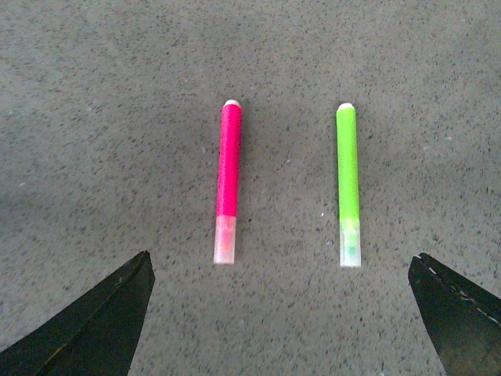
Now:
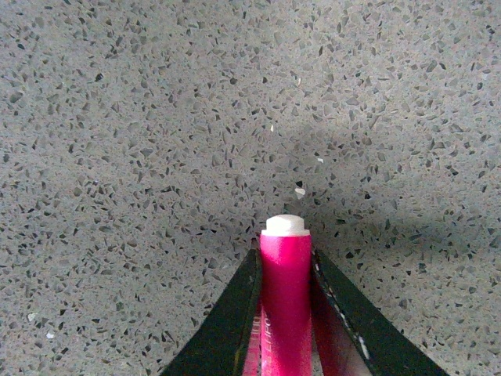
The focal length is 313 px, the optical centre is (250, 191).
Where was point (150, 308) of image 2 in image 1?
[178, 136]
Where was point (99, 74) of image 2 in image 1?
[168, 51]
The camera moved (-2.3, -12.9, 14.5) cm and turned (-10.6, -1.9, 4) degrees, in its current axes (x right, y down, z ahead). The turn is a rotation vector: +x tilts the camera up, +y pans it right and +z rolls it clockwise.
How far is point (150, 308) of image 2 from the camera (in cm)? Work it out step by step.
Same point in image 1: (178, 136)
Lens distortion: small
Without the rotation = (178, 136) rotated by (10.6, 1.9, -4) degrees = (180, 79)
Disparity in y = 79 - 308 = -229 px
Pixels from centre = 79 - 191 = -112 px
Depth = (focal length * move down - pixels from centre * move ahead) / disparity = (313 * (-12.9) - (-112) * 14.5) / (-229) = (-4037.7 - (-1624)) / (-229) = -2413.7 / (-229) = 10.5 cm
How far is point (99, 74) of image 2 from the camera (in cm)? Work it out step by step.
Same point in image 1: (168, 51)
Lens distortion: small
Without the rotation = (168, 51) rotated by (10.6, 1.9, -4) degrees = (158, -17)
Disparity in y = -17 - 74 = -91 px
Pixels from centre = -17 - 191 = -208 px
Depth = (focal length * move down - pixels from centre * move ahead) / disparity = (313 * (-12.9) - (-208) * 14.5) / (-91) = (-4037.7 - (-3016)) / (-91) = -1021.7 / (-91) = 11.2 cm
